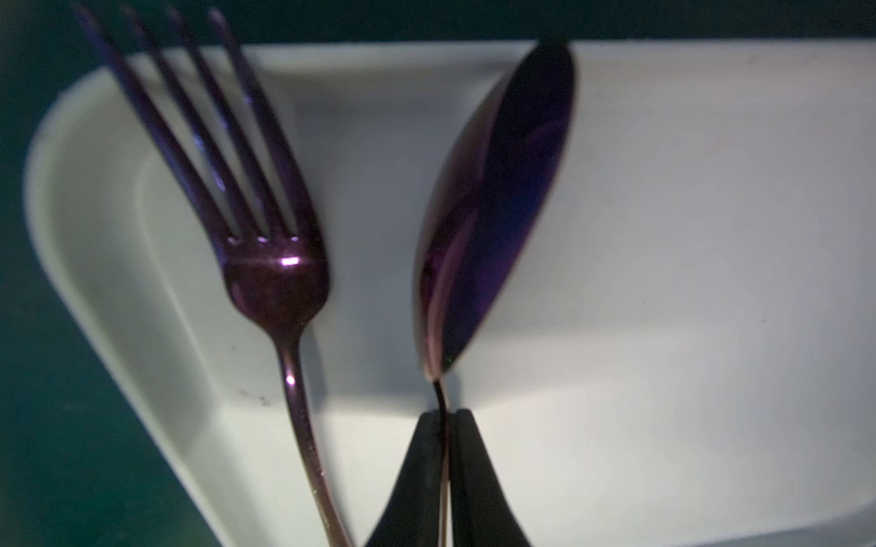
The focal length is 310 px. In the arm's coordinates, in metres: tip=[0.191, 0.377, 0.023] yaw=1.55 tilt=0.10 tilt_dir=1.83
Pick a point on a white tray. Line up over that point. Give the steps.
White tray: at (664, 380)
Spot straight below the gripper: (448, 413)
Offset right in the image ≈ 0.076 m
Offset up in the image ≈ 0.007 m
Image right, in the arm's axes = (cos(yaw), sin(yaw)) = (cos(1.55), sin(1.55)) = (0.021, 1.000)
Image up, in the arm's axes = (-sin(yaw), cos(yaw)) = (-1.000, 0.021)
Move = offset right * image right + offset up * image up = 0.076 * (0.021, 1.000) + 0.007 * (-1.000, 0.021) = (-0.005, 0.076) m
New position = tip + move = (0.191, 0.377) + (-0.005, 0.076) = (0.186, 0.453) m
Distance to move = sqrt((-0.005)^2 + 0.076^2) = 0.076 m
Lined up before moving (within 0.02 m)? 0.076 >= 0.02, so no
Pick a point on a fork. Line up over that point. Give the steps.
Fork: at (272, 263)
Spot straight below the gripper: (448, 413)
Offset right in the image ≈ -0.041 m
Offset up in the image ≈ 0.058 m
Image right, in the arm's axes = (cos(yaw), sin(yaw)) = (cos(1.55), sin(1.55)) = (0.021, 1.000)
Image up, in the arm's axes = (-sin(yaw), cos(yaw)) = (-1.000, 0.021)
Move = offset right * image right + offset up * image up = -0.041 * (0.021, 1.000) + 0.058 * (-1.000, 0.021) = (-0.059, -0.040) m
New position = tip + move = (0.191, 0.377) + (-0.059, -0.040) = (0.132, 0.337) m
Distance to move = sqrt((-0.059)^2 + (-0.040)^2) = 0.071 m
Lined up before moving (within 0.02 m)? 0.071 >= 0.02, so no
